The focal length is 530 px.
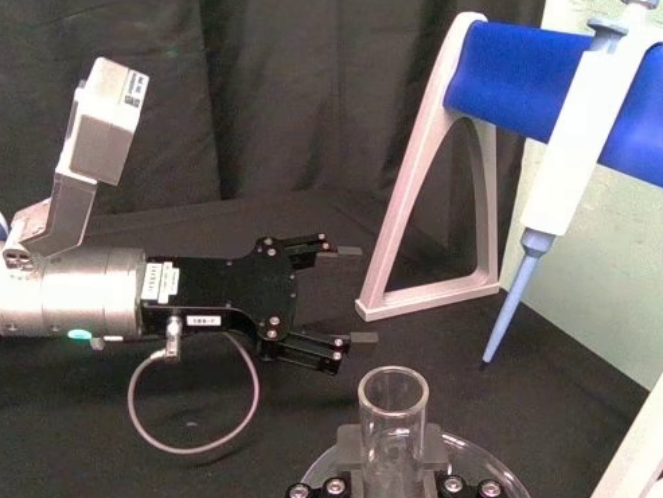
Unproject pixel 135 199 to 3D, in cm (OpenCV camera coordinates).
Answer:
(-26.5, -6.6, 72.7)

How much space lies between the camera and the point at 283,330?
32.7cm

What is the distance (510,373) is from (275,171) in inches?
18.76

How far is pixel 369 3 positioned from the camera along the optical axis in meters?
0.727

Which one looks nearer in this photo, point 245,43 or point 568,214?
point 568,214

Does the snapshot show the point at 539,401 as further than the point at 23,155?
No

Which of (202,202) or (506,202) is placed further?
(506,202)

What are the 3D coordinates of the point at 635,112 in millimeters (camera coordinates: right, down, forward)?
(172, -77, 296)

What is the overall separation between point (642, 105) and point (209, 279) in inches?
10.88

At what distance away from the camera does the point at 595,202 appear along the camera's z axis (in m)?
0.793

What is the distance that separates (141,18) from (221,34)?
0.096 metres

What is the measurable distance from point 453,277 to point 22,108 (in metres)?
0.535

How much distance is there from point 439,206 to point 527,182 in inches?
5.90

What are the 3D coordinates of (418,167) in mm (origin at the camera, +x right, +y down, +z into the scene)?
(76, -70, 463)

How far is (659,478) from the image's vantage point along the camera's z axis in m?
0.355

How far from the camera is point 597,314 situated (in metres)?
0.824

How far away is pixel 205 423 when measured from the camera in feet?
1.263

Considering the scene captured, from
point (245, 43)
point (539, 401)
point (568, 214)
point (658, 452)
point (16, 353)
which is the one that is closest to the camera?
point (658, 452)

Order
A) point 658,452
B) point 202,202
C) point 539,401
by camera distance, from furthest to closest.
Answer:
point 202,202, point 539,401, point 658,452

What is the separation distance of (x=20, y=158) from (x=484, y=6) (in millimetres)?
641

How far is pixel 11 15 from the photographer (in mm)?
588

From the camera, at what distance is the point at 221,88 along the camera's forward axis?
0.714 meters

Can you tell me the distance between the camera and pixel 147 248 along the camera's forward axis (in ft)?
2.106
